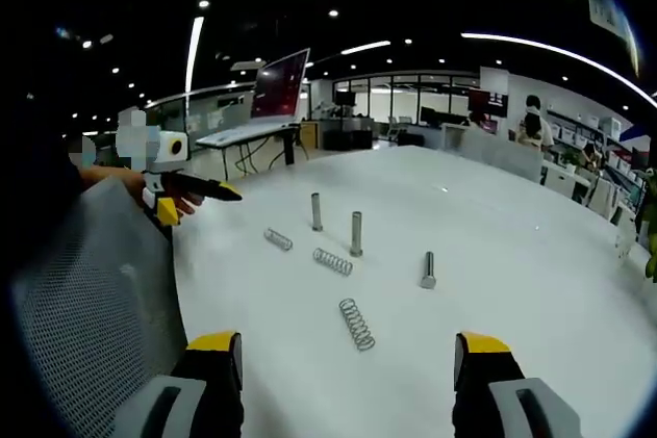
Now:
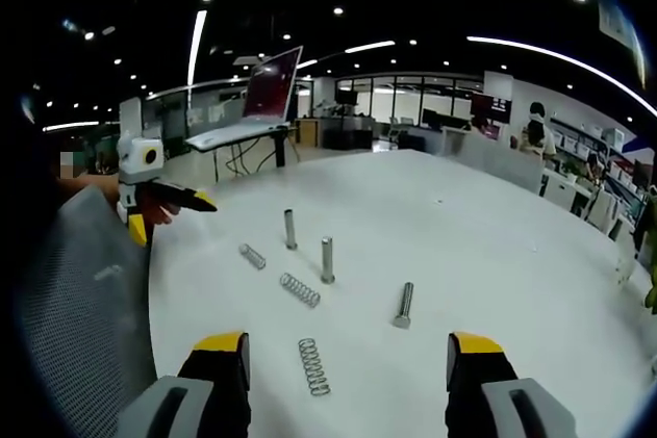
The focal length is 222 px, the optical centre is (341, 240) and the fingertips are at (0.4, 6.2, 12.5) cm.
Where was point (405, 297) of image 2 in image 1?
[428, 262]
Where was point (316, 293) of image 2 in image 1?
[348, 263]
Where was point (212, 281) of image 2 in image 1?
[243, 263]
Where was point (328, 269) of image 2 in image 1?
[357, 244]
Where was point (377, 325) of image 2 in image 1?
[406, 288]
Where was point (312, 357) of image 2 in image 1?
[355, 314]
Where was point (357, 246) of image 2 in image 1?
[378, 227]
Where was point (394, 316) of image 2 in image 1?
[420, 278]
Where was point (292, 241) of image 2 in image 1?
[317, 223]
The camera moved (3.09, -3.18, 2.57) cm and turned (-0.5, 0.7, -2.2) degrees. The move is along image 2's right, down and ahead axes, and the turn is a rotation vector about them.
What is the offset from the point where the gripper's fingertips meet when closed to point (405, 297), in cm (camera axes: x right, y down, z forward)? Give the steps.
Match in image 1: (428, 262)
Lens distortion: small
With the camera's turn undone = (428, 262) rotated by (0.5, -0.7, 2.2) degrees = (424, 263)
Parallax in y = 263 − 297 = -34 px
Pixels from centre = 263 − 240 = 23 px
Depth = (focal length × move down − pixels from centre × move ahead) ÷ parallax = (222 × (-3.18) − 23 × 2.57) ÷ (-34) = (-705.96 − 59.11) ÷ (-34) = -765.07 ÷ (-34) = 22.5 cm
Right of the camera ≈ 6.8 cm
Down from the camera ≈ 6.0 cm
Offset = (right, down, depth) − fingertips = (6.8, 6.0, 22.5) − (0.4, 6.2, 12.5) = (6.4, -0.2, 10.0) cm
Would closing now pinch that exact spot? no
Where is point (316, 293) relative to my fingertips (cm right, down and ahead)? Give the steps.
Match in image 1: (348, 263)
Lens distortion: small
With the camera's turn undone = (348, 263) rotated by (0.5, -0.7, 2.2) degrees = (344, 261)
Parallax in y = 261 − 293 = -32 px
Pixels from centre = 261 − 240 = 21 px
Depth = (focal length × move down − pixels from centre × move ahead) ÷ parallax = (222 × (-3.18) − 21 × 2.57) ÷ (-32) = (-705.96 − 53.97) ÷ (-32) = -759.93 ÷ (-32) = 23.7 cm
Right of the camera ≈ -2.8 cm
Down from the camera ≈ 5.8 cm
Offset = (right, down, depth) − fingertips = (-2.8, 5.8, 23.7) − (0.4, 6.2, 12.5) = (-3.2, -0.4, 11.2) cm
Would closing now pinch that exact spot? no
